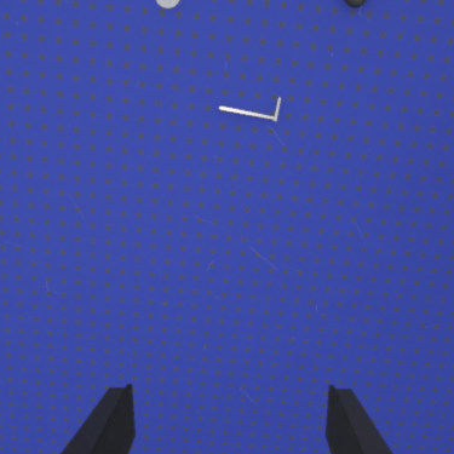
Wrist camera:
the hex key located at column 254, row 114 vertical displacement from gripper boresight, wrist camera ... Up: 10.5 cm.
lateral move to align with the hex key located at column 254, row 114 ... Right: 1.7 cm.
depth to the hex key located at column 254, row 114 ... 31.5 cm.
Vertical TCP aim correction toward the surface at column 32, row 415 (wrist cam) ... Down.
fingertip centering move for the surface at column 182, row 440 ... Left: 6.8 cm, down: 26.8 cm.
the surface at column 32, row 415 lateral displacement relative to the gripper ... Left: 24.4 cm.
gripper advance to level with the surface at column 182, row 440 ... 26.3 cm.
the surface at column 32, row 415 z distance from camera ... 38.7 cm.
